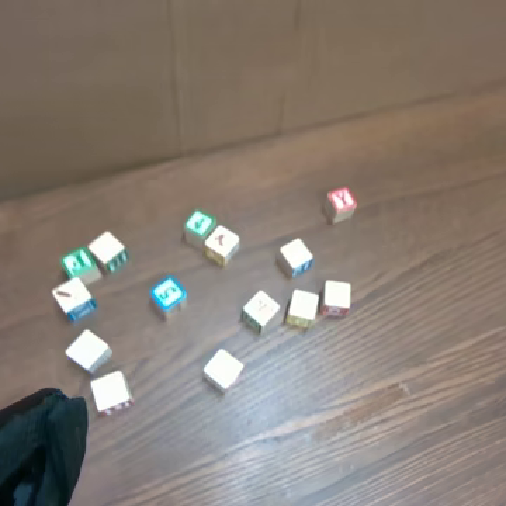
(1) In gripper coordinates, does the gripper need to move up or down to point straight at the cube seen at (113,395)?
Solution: down
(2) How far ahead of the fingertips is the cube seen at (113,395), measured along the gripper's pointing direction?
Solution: 267 mm
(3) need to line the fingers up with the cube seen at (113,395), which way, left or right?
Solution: left
